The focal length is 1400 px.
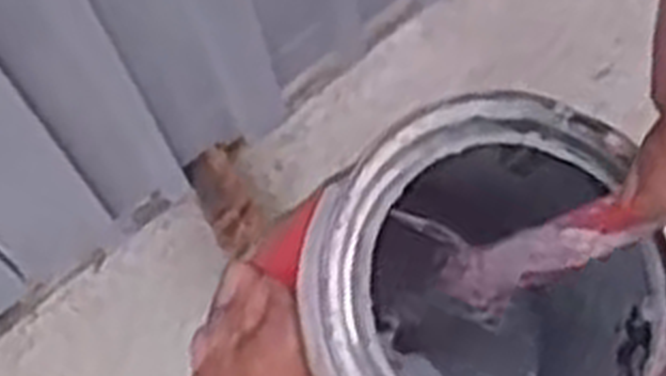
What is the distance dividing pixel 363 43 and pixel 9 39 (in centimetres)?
54.4

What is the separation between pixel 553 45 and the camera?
1677mm

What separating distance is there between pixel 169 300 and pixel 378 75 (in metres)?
0.337

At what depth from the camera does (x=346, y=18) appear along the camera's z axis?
142.4 centimetres

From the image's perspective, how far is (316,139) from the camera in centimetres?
152.3

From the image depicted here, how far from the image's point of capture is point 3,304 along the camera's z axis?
54.16 inches

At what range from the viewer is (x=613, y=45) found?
1.516m

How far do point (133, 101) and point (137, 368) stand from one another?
0.381m

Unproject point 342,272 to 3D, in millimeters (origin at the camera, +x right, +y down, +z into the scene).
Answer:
(2, 21, 339)

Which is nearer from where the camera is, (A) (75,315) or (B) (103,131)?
(B) (103,131)

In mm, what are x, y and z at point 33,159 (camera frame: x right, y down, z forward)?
(-250, -24, 1163)

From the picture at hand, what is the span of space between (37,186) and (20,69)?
0.178 m

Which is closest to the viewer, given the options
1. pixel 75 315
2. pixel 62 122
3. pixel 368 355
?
pixel 368 355

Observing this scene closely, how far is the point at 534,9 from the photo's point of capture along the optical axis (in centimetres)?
164.9

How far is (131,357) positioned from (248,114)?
30.1 cm

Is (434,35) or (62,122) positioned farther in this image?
(434,35)

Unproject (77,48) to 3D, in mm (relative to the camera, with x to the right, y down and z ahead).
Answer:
(-199, -109, 1089)

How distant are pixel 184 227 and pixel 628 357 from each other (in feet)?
3.698

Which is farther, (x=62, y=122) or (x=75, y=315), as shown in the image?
(x=75, y=315)

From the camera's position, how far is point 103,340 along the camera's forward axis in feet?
4.841

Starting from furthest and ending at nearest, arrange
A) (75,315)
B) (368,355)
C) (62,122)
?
(75,315) → (62,122) → (368,355)

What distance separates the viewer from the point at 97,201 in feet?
4.299

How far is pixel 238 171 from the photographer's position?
1472 mm
